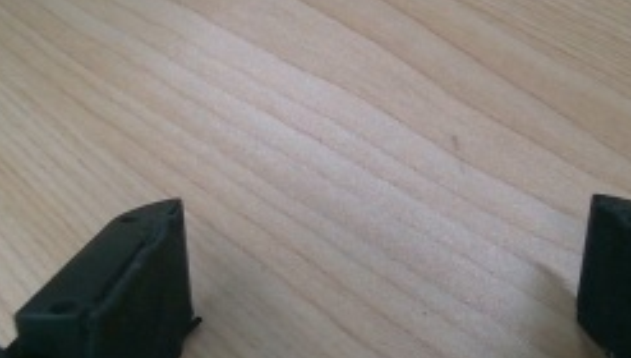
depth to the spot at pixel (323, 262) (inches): 4.3
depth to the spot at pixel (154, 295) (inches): 2.9
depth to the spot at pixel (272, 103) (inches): 5.1
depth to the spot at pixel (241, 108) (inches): 5.1
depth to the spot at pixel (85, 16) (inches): 5.7
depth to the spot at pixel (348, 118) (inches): 5.0
